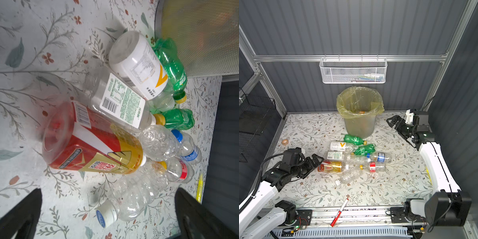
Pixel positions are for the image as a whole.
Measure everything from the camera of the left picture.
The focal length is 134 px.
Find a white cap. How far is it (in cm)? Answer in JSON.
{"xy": [108, 214], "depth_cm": 20.5}
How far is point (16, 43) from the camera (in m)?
0.16
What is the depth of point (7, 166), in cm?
16.0
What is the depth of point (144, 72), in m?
0.21
